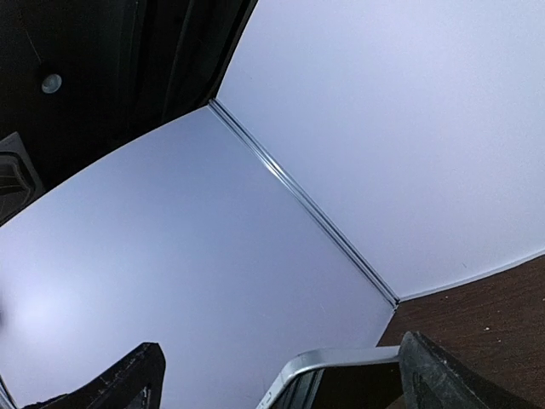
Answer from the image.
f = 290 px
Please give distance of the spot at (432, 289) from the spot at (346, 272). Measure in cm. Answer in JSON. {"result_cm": 28.4}
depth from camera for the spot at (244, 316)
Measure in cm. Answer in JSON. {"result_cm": 69.0}
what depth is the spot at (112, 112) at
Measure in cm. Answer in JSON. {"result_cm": 182.7}
